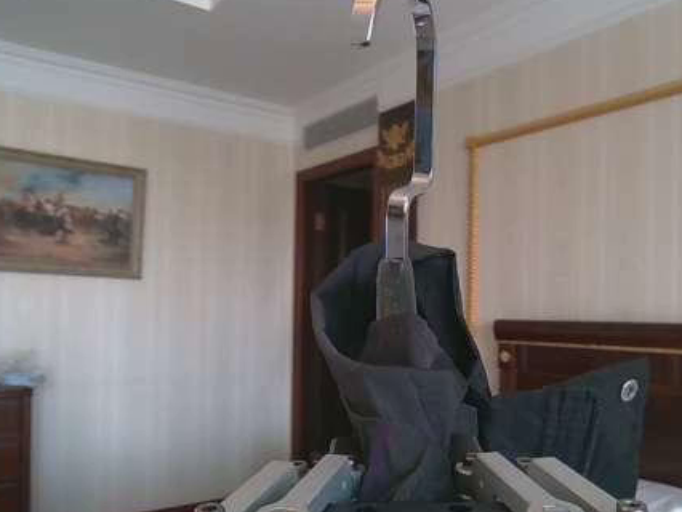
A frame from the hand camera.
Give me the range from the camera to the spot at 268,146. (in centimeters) From the viewpoint of this photo, the spot at 268,146 is 409 centimetres away.
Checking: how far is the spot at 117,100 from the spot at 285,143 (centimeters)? As the crow flies, the spot at 117,100 to the spot at 285,143 is 106 centimetres.
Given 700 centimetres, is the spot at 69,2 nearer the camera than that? Yes.
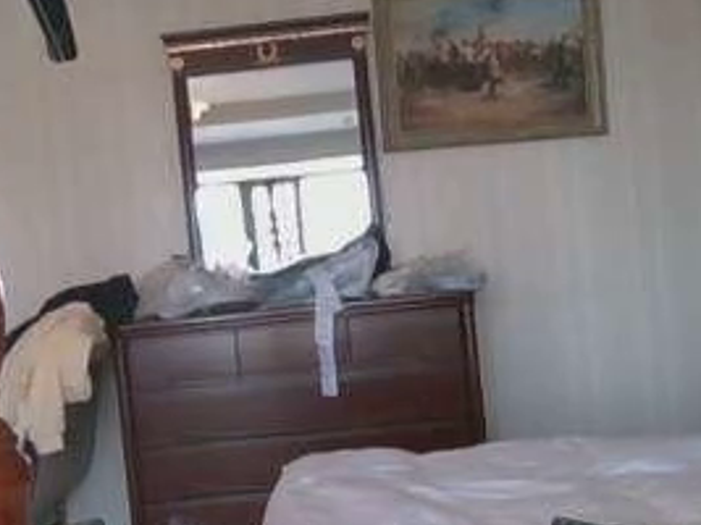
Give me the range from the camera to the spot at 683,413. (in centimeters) From the viewpoint of this photo, the spot at 683,413 is 386 centimetres away.
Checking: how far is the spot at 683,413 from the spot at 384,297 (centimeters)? As the crow flies, the spot at 683,413 to the spot at 384,297 is 130 centimetres.
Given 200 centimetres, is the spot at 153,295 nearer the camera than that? No.
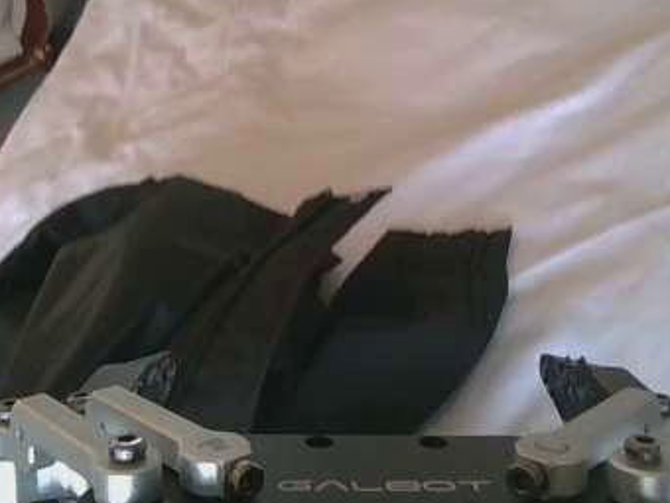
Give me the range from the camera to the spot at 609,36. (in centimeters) From the viewpoint of this photo, the spot at 609,36 is 62 centimetres away.
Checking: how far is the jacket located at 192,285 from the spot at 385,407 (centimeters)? As the crow flies, the jacket located at 192,285 to the spot at 385,407 is 13 centimetres.
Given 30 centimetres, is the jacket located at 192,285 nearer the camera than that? No.
